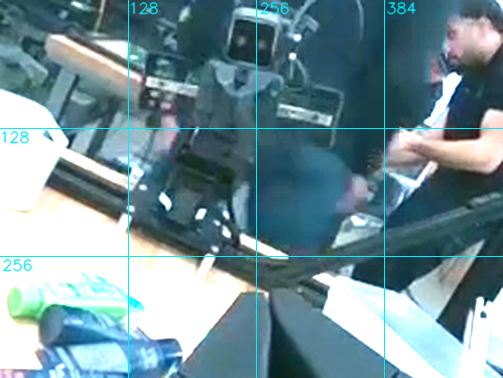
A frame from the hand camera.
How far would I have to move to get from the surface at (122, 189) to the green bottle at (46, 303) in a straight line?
Around 34.1 cm, point to point.
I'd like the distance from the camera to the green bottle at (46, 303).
Around 47.0 cm.
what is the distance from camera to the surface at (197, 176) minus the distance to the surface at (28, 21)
Just about -382.8 cm.
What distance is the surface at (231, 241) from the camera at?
Depth: 79.6 cm.
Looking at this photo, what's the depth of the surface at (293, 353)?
It's roughly 8.4 cm from the lens.
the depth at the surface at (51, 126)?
Depth: 70.5 cm.
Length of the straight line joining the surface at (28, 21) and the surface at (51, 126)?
I'd say 427.8 cm.
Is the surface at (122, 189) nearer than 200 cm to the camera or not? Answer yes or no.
Yes.
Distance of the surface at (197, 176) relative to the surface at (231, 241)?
They're about 9.8 cm apart.
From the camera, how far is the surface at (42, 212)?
Estimated at 66.9 cm.
